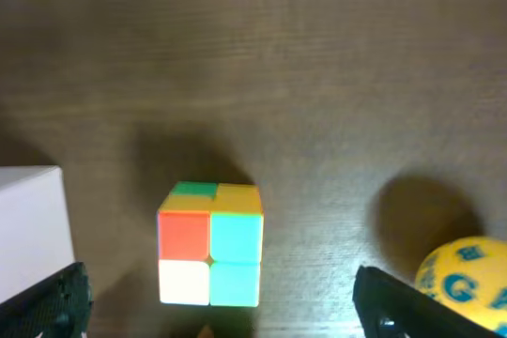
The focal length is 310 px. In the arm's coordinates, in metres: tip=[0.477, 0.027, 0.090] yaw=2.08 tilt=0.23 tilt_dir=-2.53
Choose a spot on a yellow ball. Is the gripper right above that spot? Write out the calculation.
Yellow ball: at (474, 271)
Where the gripper would land: (229, 222)
Gap right in the image ~ 0.121 m
Gap up in the image ~ -0.027 m
Image right, in the arm's axes = (cos(yaw), sin(yaw)) = (cos(2.08), sin(2.08)) = (-0.487, 0.873)
Image up, in the arm's axes = (-sin(yaw), cos(yaw)) = (-0.873, -0.487)
Move = gap right * image right + gap up * image up = 0.121 * (-0.487, 0.873) + (-0.027) * (-0.873, -0.487) = (-0.035, 0.119) m
New position = tip + move = (0.477, 0.027) + (-0.035, 0.119) = (0.442, 0.146) m
Length of the move = sqrt((-0.035)**2 + 0.119**2) = 0.124 m
Lined up (within 0.02 m)? 0.124 >= 0.02, so no
